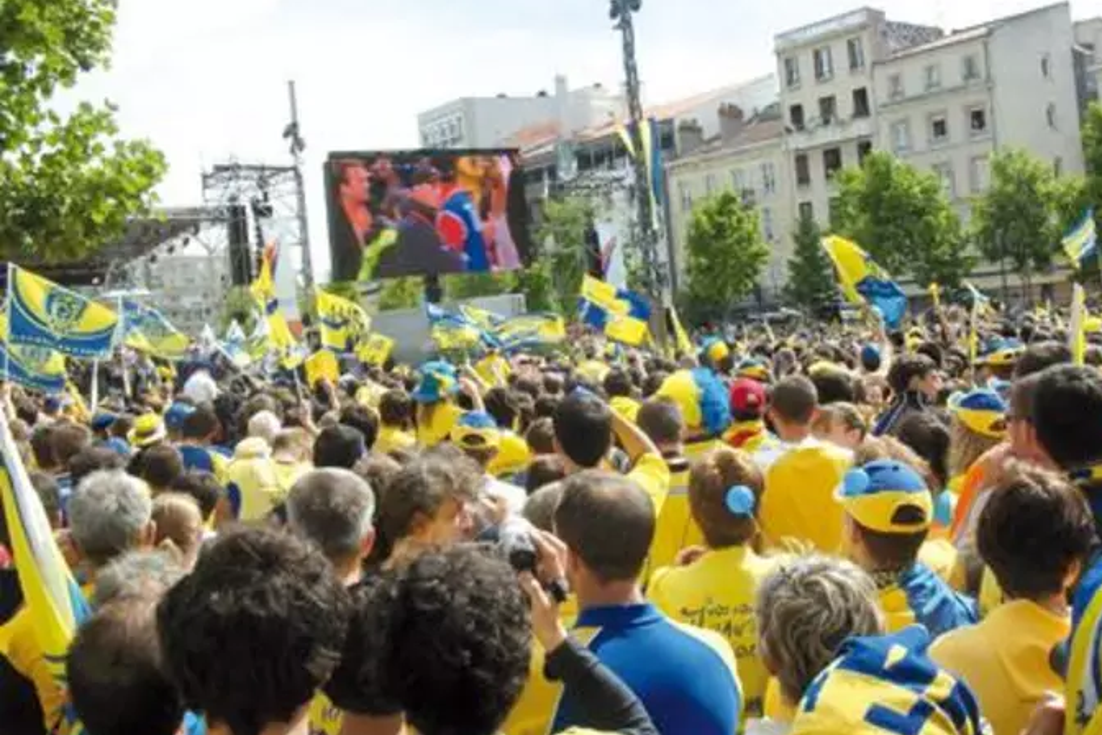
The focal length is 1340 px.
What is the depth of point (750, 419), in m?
6.867
